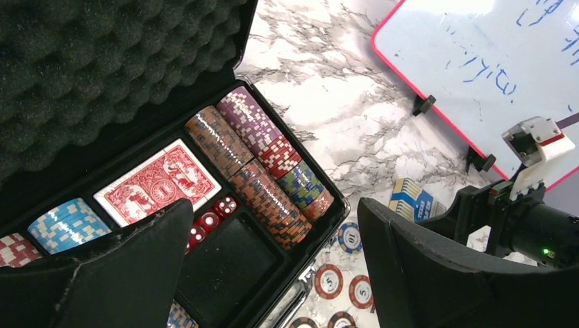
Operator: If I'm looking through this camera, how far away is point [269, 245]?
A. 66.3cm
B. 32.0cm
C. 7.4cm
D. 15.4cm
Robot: B.
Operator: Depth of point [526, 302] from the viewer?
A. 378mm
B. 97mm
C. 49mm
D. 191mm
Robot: C.
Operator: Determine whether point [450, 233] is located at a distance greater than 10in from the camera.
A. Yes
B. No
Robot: A.
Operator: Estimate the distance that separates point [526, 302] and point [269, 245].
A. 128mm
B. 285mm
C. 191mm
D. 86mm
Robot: B.
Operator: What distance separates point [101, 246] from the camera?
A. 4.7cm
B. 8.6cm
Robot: B.
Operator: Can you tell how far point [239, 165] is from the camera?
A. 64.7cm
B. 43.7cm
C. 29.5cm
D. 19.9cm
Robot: C.
